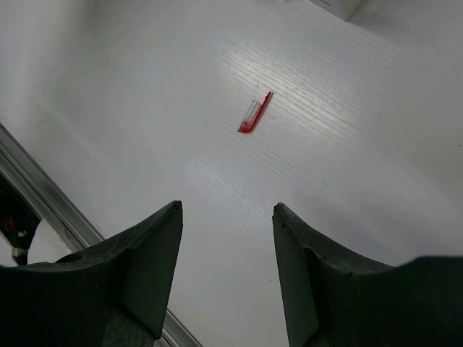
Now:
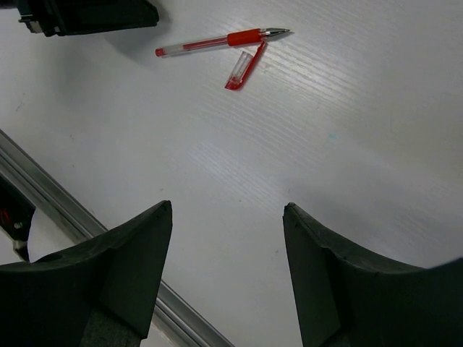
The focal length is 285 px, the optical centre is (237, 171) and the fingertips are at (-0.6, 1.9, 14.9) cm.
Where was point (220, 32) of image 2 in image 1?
[235, 83]
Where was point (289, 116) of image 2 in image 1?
[290, 162]
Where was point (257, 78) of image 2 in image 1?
[265, 126]
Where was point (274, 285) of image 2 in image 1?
[265, 305]
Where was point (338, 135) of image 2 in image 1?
[331, 183]
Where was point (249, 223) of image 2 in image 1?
[247, 251]
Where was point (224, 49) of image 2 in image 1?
[237, 98]
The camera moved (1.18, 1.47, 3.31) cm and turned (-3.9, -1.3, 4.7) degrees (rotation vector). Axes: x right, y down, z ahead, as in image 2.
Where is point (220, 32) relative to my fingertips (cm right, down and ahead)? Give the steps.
In image 1: (235, 83)
Lens distortion: small
With the camera's turn undone = (235, 83) rotated by (3.9, 1.3, -4.7) degrees = (233, 62)
Shift in y = 62 - 32 = 30 px
Pixels from centre = 62 - 171 = -109 px
Depth = (focal length * move down - pixels from centre * move ahead) / shift = (285 * 1.47 - (-109) * 3.31) / 30 = (418.95 - (-360.79)) / 30 = 779.74 / 30 = 26.0 cm
Right of the camera = (x - centre x) * depth / focal length = (220 - 237) * 26.0 / 285 = -1.6 cm
Down from the camera = (y - centre y) * depth / focal length = (32 - 171) * 26.0 / 285 = -12.7 cm
Offset = (right, down, depth) - fingertips = (-1.6, -12.7, 26.0) - (-0.6, 1.9, 14.9) = (-1.0, -14.6, 11.1) cm
Between the fingers? no
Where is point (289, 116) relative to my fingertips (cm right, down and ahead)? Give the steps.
In image 1: (290, 162)
Lens distortion: small
With the camera's turn undone = (290, 162) rotated by (3.9, 1.3, -4.7) degrees = (295, 138)
Shift in y = 138 - 116 = 22 px
Pixels from centre = 138 - 171 = -33 px
Depth = (focal length * move down - pixels from centre * move ahead) / shift = (285 * 1.47 - (-33) * 3.31) / 22 = (418.95 - (-109.23)) / 22 = 528.18 / 22 = 24.0 cm
Right of the camera = (x - centre x) * depth / focal length = (289 - 237) * 24.0 / 285 = 4.4 cm
Down from the camera = (y - centre y) * depth / focal length = (116 - 171) * 24.0 / 285 = -4.6 cm
Offset = (right, down, depth) - fingertips = (4.4, -4.6, 24.0) - (-0.6, 1.9, 14.9) = (5.0, -6.5, 9.1) cm
Between the fingers? no
